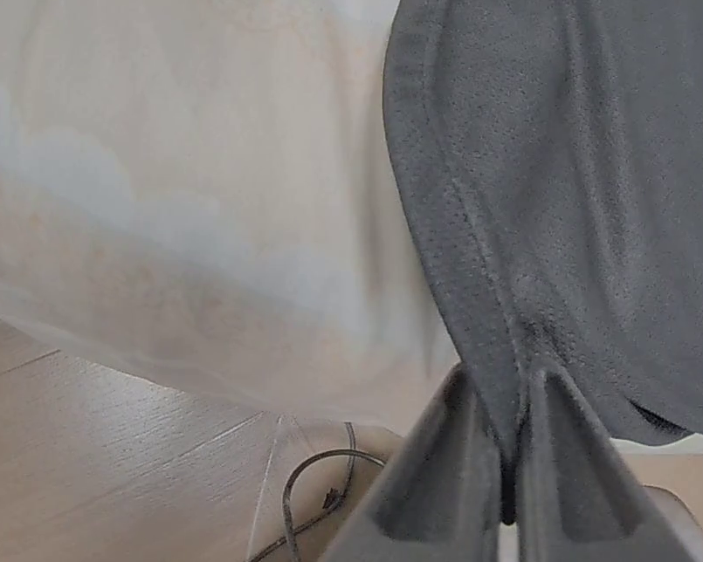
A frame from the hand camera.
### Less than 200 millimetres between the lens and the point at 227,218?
yes

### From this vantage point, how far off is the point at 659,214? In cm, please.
Close to 14.8 centimetres.

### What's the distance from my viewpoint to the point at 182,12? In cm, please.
Around 9.8 centimetres.

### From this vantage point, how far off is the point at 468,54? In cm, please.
12.5 centimetres.

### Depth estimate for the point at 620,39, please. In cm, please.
It's about 15.2 centimetres away.

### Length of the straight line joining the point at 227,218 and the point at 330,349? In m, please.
Somewhere around 0.042 metres.

